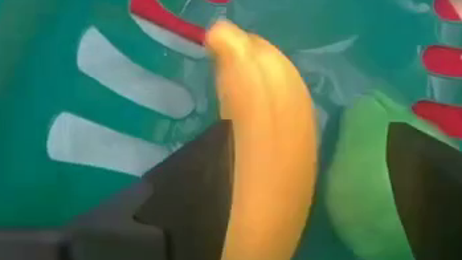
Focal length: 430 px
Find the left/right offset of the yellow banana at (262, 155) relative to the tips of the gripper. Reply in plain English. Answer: To line the gripper up with the yellow banana at (262, 155), it needs to move 0.5 in to the left.
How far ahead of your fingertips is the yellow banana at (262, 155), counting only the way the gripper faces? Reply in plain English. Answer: The fingertips would draw even with the yellow banana at (262, 155) after a forward move of 0.7 in.
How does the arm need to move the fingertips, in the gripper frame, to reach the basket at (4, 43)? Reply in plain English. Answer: For the tool tip to get to the basket at (4, 43), move it 2.6 in to the left, 1.2 in up and 0.3 in back.
